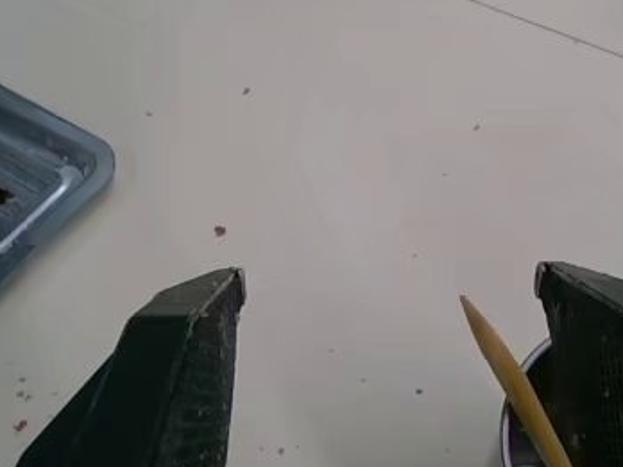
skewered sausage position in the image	Skewered sausage not found
can see the wooden skewer	Yep
